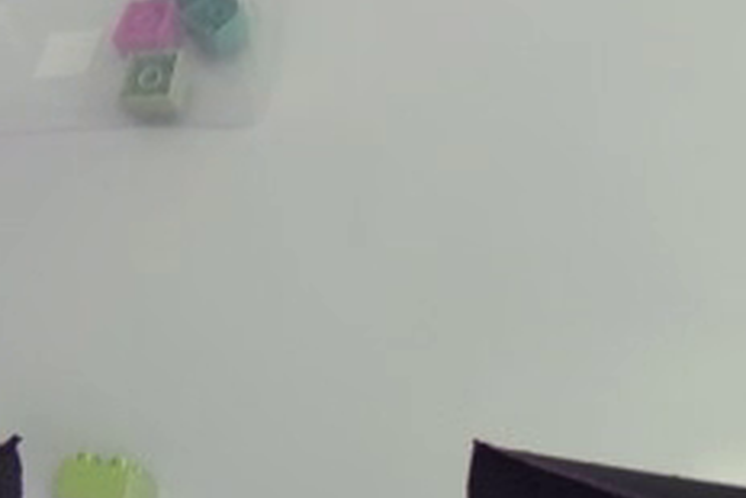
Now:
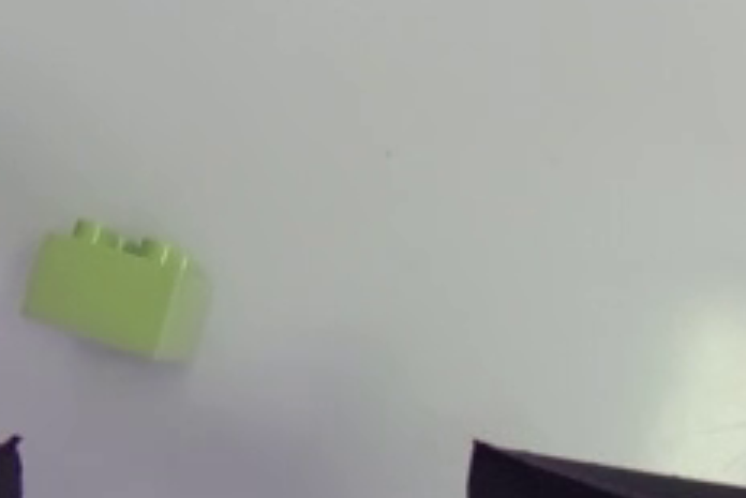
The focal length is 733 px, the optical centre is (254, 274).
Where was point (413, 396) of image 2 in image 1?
out of view
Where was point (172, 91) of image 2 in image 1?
[127, 380]
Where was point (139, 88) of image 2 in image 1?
[110, 380]
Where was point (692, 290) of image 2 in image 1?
[437, 443]
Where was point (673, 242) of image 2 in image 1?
[420, 417]
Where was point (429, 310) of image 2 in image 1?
[275, 480]
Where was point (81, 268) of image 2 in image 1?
[82, 473]
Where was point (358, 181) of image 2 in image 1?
[230, 417]
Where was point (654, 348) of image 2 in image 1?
[415, 481]
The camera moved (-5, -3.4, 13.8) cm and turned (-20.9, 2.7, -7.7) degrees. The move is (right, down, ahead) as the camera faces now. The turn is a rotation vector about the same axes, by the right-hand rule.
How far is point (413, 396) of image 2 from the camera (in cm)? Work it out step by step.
Match in image 1: out of view, so can't triangulate
Depth by eye ≈ 16.4 cm
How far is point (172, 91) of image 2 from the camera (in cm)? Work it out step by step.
Match in image 1: (127, 380)
Lens distortion: small
With the camera's turn undone = (127, 380) rotated by (20.9, -2.7, 7.7) degrees = (93, 88)
Disparity in x = 93 - 172 = -79 px
Pixels from centre = 93 - 254 = -161 px
Depth = (focal length × move right - pixels from centre × move ahead) / disparity = (733 × (-5) - (-161) × 13.8) / (-79) = (-3665 - (-2221.8)) / (-79) = -1443.2 / (-79) = 18.3 cm
